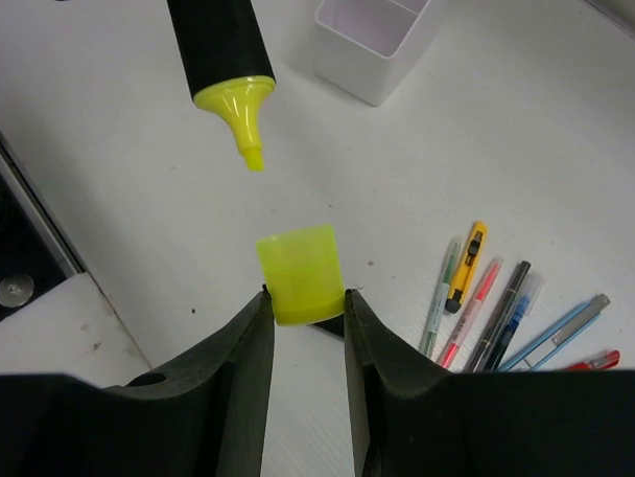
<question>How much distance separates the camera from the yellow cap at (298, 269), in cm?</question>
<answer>14.1 cm</answer>
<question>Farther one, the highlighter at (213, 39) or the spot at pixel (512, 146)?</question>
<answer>The spot at pixel (512, 146)</answer>
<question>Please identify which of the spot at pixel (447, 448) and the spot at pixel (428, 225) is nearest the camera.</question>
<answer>The spot at pixel (447, 448)</answer>
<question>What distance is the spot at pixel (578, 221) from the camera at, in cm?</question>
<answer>42.0 cm</answer>
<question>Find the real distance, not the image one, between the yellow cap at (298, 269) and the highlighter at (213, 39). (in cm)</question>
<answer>7.8 cm</answer>
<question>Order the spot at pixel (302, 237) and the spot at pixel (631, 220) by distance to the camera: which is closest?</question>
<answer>The spot at pixel (302, 237)</answer>
